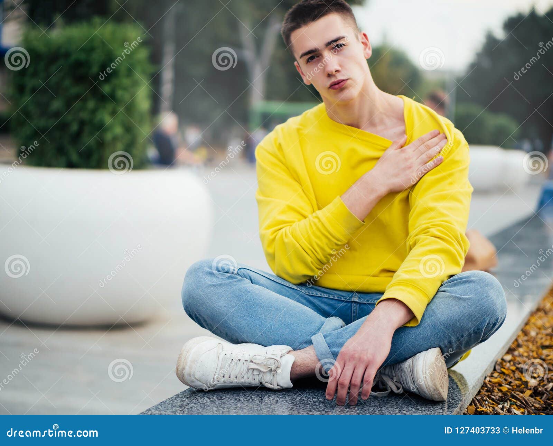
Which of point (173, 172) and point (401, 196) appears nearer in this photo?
point (401, 196)

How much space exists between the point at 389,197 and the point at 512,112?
107 ft

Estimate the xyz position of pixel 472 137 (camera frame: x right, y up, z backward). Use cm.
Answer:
(852, 372, -2556)

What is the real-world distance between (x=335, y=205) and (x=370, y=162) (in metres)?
0.34

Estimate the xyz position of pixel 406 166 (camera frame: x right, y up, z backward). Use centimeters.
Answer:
(52, 23, -234)

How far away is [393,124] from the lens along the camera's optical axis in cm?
256

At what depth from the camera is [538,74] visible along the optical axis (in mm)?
28453

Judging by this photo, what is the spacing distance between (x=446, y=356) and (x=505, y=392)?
56 centimetres

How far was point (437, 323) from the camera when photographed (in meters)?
2.15

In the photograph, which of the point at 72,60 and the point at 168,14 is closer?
the point at 72,60

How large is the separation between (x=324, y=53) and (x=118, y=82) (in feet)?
9.28

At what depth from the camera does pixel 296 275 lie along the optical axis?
2430 millimetres

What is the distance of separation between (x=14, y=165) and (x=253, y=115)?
28.7 meters

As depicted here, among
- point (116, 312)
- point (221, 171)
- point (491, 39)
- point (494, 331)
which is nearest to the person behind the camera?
point (494, 331)

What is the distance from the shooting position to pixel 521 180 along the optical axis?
611 inches

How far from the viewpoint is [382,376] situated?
7.41 ft

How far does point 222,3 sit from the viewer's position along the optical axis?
895 inches

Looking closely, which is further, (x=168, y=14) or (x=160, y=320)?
(x=168, y=14)

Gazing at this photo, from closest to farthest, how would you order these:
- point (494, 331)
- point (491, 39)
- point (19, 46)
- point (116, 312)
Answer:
point (494, 331), point (116, 312), point (19, 46), point (491, 39)

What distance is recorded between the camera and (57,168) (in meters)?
4.73

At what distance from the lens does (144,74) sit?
16.8 ft

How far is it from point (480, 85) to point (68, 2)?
28406 mm

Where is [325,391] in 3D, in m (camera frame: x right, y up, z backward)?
(0.19, -0.64, -2.24)
